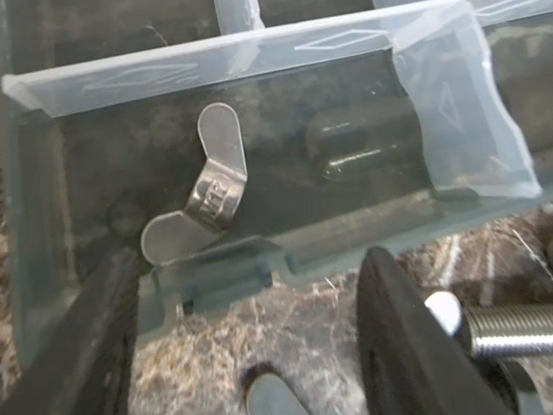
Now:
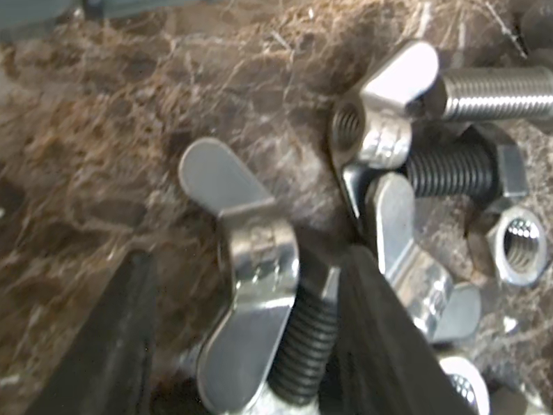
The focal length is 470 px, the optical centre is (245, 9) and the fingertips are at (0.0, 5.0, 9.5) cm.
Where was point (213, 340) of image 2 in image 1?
out of view
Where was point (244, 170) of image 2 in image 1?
[297, 405]
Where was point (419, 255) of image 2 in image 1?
out of view
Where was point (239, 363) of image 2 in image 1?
out of view
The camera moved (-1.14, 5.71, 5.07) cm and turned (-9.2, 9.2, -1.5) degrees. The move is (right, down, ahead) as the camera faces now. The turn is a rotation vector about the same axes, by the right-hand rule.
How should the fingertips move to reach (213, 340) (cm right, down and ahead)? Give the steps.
Match in image 1: out of view, so can't triangulate
Depth ≈ 10.7 cm
Right of the camera ≈ -0.7 cm
Down from the camera ≈ 7.0 cm
From the fingertips = (right, down, depth) - fingertips = (-0.7, 7.0, 10.7) - (0.0, 5.0, 9.5) = (-0.7, 2.0, 1.2) cm
Between the fingers? no
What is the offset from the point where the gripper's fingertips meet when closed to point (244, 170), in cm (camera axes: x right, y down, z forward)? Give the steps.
Match in image 1: (297, 405)
Lens distortion: small, but non-square pixels can throw off triangulation
Depth ≈ 12.2 cm
Right of the camera ≈ 0.0 cm
Down from the camera ≈ 3.9 cm
From the fingertips = (right, down, depth) - fingertips = (0.0, 3.9, 12.2) - (0.0, 5.0, 9.5) = (0.0, -1.1, 2.7) cm
Between the fingers? no
